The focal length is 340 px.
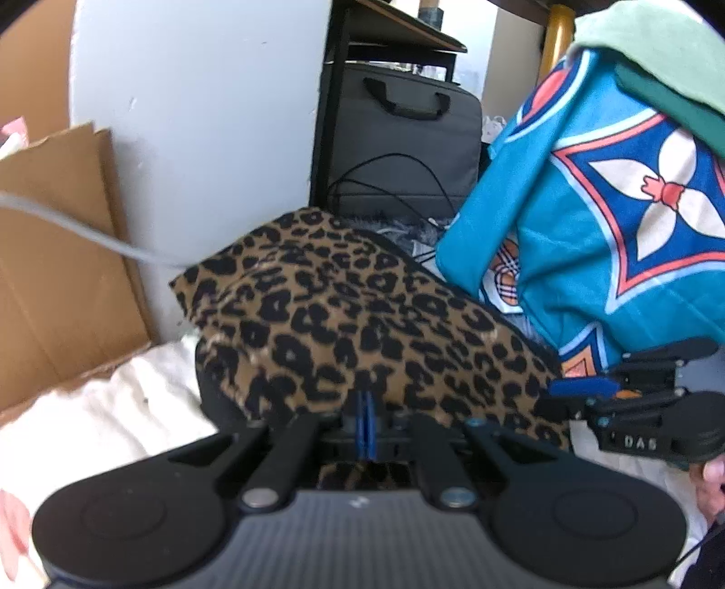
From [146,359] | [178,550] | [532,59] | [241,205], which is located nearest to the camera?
[178,550]

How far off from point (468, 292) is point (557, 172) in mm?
157

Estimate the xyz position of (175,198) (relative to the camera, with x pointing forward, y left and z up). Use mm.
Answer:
(246, 159, 105)

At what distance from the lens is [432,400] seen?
0.582 feet

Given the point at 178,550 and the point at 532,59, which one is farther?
the point at 532,59

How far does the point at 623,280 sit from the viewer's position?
0.24 meters

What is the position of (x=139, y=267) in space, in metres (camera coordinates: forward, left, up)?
(0.232, 0.181, 0.043)

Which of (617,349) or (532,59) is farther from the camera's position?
(532,59)

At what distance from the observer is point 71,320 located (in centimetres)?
20.3

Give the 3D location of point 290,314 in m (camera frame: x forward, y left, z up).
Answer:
(0.206, 0.042, 0.003)

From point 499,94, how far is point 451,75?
1.27 metres

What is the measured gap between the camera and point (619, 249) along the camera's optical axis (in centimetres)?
23.7

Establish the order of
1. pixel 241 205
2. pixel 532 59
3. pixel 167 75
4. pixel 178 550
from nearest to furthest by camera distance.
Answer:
1. pixel 178 550
2. pixel 167 75
3. pixel 241 205
4. pixel 532 59

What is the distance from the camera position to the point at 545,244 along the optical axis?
10.99 inches

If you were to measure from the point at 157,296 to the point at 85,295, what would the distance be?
6.9 centimetres

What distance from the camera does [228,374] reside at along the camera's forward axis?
17.5cm

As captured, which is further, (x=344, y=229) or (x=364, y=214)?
(x=364, y=214)

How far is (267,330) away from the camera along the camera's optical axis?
0.20m

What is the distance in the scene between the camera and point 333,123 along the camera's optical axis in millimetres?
460

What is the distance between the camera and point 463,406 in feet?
0.60

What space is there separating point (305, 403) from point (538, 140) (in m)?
0.28

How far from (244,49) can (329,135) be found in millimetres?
275

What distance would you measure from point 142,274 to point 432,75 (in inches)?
27.92
